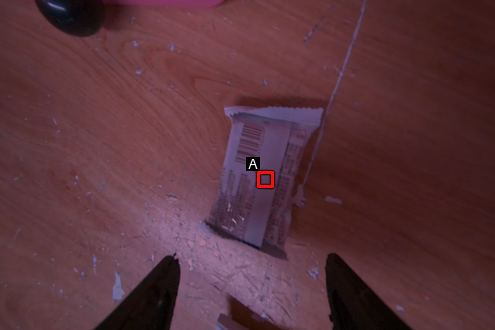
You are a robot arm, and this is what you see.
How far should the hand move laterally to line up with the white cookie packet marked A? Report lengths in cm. 0.7 to the right
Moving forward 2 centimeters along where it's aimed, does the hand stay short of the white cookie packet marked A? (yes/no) yes
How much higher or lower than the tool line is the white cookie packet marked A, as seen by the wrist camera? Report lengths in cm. 2.3 up
